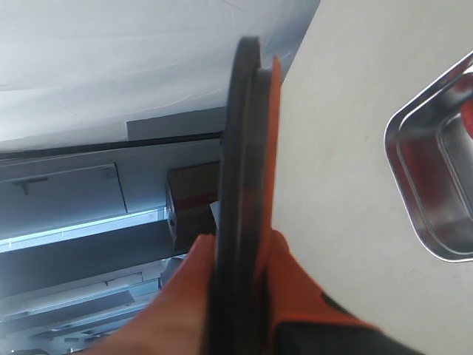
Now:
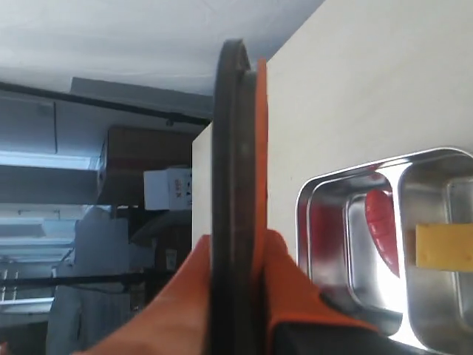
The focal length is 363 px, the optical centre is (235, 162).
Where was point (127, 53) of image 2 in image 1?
[169, 81]
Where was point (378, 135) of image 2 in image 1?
[450, 49]
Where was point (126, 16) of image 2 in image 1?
[161, 43]
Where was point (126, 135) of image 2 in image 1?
[184, 176]
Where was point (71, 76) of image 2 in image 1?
[124, 122]
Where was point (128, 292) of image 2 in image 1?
hidden
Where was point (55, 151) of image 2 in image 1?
[125, 210]
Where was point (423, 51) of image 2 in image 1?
out of view
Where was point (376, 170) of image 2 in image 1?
[464, 71]
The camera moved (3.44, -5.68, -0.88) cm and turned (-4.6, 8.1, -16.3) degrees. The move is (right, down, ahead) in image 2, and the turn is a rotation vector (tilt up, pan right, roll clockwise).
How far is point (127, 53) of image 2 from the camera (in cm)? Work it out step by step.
Same point in image 1: (169, 81)
Lens distortion: small
With the camera's turn undone = (169, 81) rotated by (4.6, -8.1, 16.3) degrees = (144, 23)
Disparity in y = 23 − 53 = -30 px
Pixels from centre = 23 − 162 = -139 px
Depth = (focal length × move down − pixels from centre × move ahead) / disparity = (363 × (-5.68) − (-139) × (-0.88)) / (-30) = (-2061.84 − 122.32) / (-30) = -2184.16 / (-30) = 72.8 cm
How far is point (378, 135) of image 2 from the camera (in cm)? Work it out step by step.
Same point in image 1: (450, 49)
Lens distortion: small
With the camera's turn undone = (450, 49) rotated by (4.6, -8.1, 16.3) degrees = (415, 82)
Disparity in y = 82 − 135 = -53 px
Pixels from centre = 82 − 162 = -80 px
Depth = (focal length × move down − pixels from centre × move ahead) / disparity = (363 × (-5.68) − (-80) × (-0.88)) / (-53) = (-2061.84 − 70.4) / (-53) = -2132.24 / (-53) = 40.2 cm
